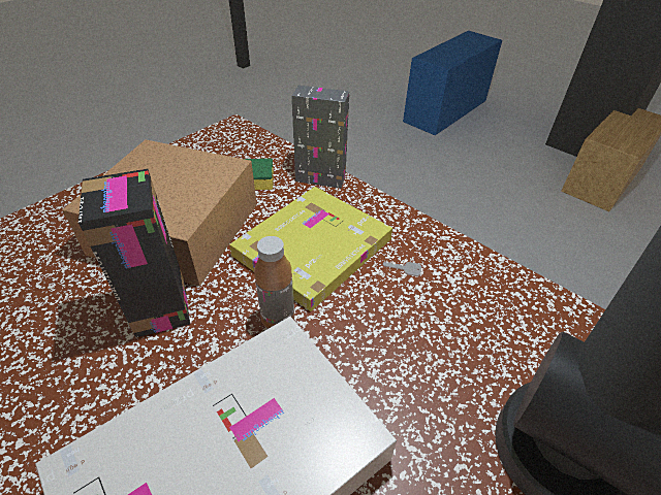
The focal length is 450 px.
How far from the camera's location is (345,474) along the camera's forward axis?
0.418m

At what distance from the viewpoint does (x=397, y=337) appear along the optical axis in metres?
0.589

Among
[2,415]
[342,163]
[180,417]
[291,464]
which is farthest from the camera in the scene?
[342,163]

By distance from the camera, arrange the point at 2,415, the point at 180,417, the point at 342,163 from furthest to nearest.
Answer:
the point at 342,163
the point at 2,415
the point at 180,417

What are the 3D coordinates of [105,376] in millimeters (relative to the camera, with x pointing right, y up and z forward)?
(-272, -157, 542)

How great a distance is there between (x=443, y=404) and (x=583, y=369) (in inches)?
7.04

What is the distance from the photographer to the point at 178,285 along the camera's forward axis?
0.553 meters

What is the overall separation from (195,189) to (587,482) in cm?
59.1

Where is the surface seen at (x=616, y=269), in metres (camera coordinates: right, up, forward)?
(1.066, -0.083, 1.671)

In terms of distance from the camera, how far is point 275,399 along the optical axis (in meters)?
0.470

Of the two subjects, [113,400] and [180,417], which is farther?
[113,400]

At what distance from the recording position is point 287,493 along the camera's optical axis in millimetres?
405

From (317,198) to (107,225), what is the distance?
36.8cm

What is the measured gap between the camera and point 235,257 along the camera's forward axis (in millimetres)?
683

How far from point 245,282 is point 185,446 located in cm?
26.2

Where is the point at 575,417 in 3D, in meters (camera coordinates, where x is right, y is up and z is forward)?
(0.210, -0.145, 0.383)

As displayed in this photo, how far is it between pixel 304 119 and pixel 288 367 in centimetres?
42.1

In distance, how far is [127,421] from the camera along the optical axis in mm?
450

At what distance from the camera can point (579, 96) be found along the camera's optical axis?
206.4 cm

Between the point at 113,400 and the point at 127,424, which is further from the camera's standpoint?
the point at 113,400

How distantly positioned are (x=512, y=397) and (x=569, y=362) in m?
0.117

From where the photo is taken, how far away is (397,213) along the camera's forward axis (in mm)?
770

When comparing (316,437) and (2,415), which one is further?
(2,415)
